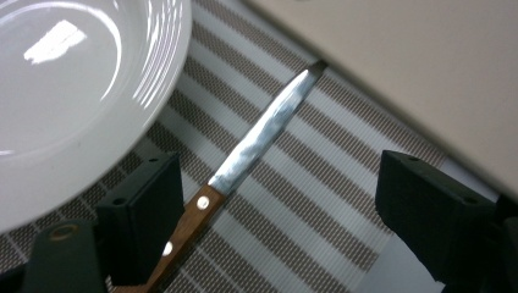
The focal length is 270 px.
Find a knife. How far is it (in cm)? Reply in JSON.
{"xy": [202, 206], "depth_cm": 13.8}
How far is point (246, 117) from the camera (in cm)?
16.3
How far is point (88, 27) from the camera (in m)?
0.18
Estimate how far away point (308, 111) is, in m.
0.16
